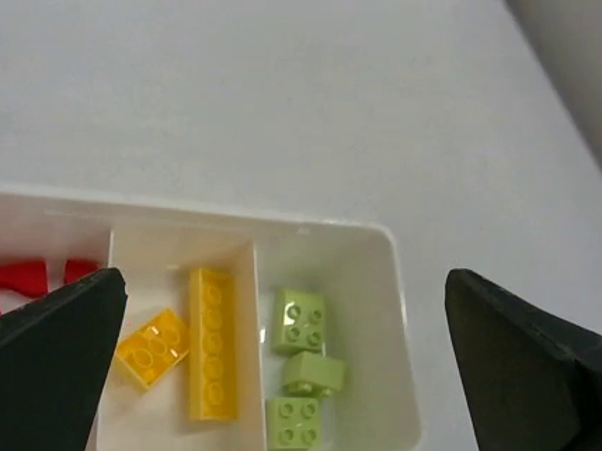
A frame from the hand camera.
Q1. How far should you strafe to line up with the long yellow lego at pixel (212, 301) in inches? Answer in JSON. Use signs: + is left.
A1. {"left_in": 2.4}

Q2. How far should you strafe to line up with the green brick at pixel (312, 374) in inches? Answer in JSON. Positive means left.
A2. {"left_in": -0.2}

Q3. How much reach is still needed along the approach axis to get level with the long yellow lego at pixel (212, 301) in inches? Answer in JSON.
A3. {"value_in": 4.2}

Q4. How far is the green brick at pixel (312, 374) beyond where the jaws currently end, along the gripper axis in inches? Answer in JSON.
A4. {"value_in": 2.8}

